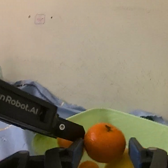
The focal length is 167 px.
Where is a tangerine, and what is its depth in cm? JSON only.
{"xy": [105, 143], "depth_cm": 13.0}
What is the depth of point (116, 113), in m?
0.29
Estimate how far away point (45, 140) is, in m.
0.17
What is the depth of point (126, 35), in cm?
28.1
